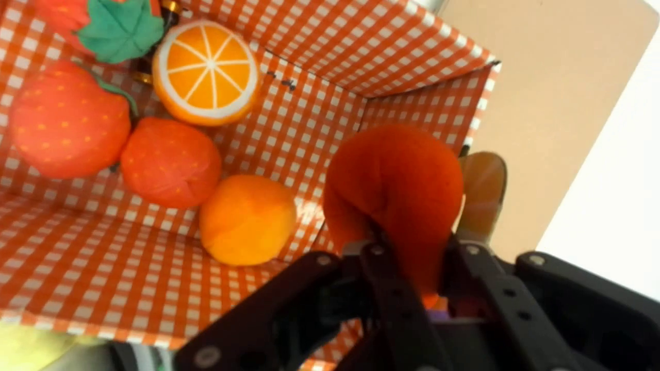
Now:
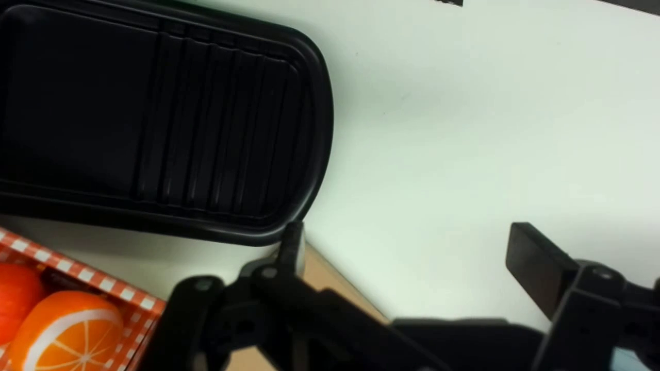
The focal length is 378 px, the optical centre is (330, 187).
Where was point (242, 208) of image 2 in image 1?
out of view
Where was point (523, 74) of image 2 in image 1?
out of view
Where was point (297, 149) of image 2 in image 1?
out of view
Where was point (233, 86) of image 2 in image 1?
out of view
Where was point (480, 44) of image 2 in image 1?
out of view
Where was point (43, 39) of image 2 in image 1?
out of view
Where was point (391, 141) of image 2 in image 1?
out of view
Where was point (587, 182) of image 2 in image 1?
out of view
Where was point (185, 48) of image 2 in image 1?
out of view
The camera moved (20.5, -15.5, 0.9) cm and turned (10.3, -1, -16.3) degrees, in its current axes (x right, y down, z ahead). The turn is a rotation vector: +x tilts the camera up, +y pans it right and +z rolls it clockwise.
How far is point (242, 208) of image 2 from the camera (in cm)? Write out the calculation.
Same point in image 1: out of view, so can't triangulate
Estimated depth ≈ 28.4 cm
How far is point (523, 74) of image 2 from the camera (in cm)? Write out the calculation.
Same point in image 1: out of view, so can't triangulate
Estimated depth ≈ 31.8 cm
